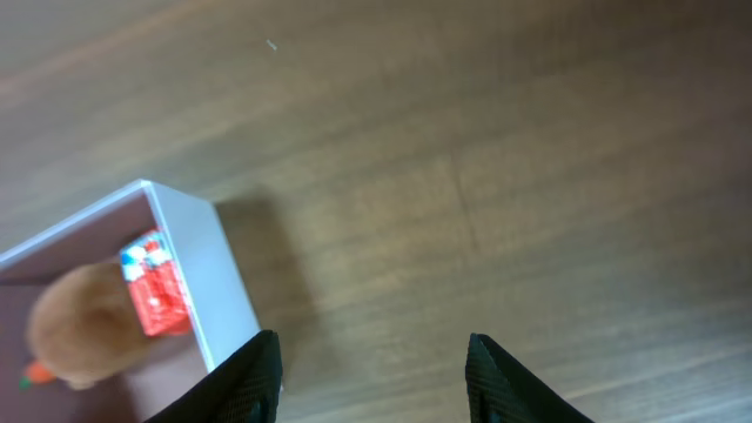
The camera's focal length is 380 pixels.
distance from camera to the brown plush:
11.6 in.
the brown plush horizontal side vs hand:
Left.
